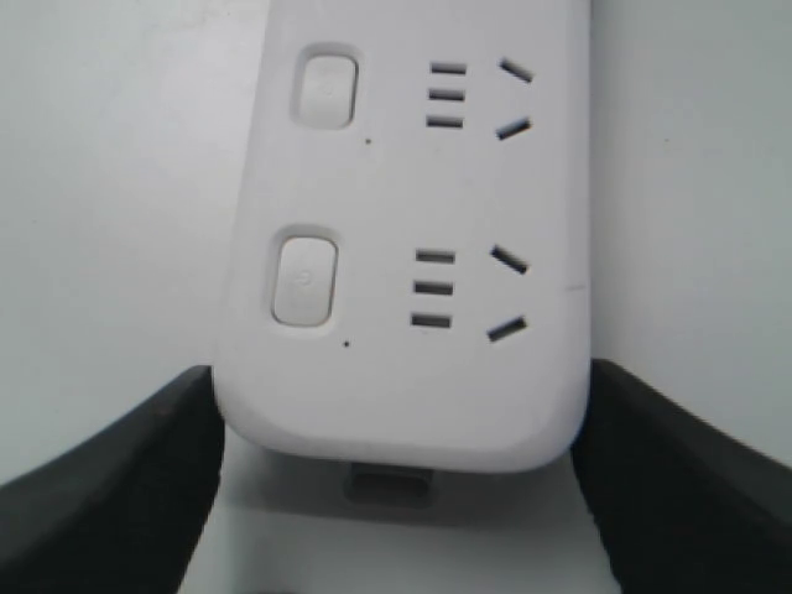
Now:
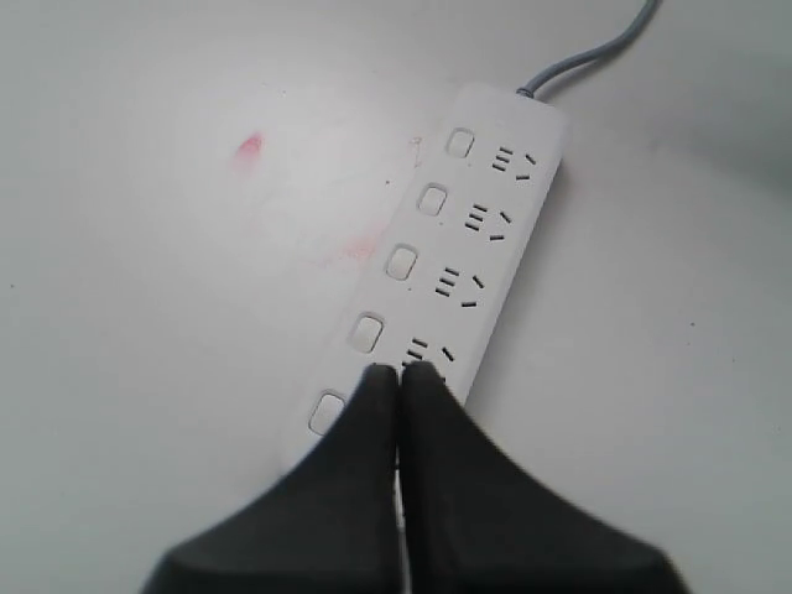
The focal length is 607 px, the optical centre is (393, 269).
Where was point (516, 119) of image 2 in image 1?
out of view
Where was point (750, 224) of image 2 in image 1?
out of view
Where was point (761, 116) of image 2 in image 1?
out of view
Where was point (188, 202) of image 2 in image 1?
out of view
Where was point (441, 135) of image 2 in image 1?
out of view
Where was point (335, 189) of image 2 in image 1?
out of view
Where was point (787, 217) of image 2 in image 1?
out of view
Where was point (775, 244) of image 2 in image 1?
out of view
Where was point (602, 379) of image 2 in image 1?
[783, 45]
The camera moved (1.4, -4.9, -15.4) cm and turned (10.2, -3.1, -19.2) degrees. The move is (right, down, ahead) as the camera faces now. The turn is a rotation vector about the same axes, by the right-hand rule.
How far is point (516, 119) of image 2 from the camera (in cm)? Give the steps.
Match in image 1: out of view, so can't triangulate
Depth ≈ 35.0 cm
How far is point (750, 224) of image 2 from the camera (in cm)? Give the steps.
Match in image 1: out of view, so can't triangulate
Depth ≈ 36.7 cm
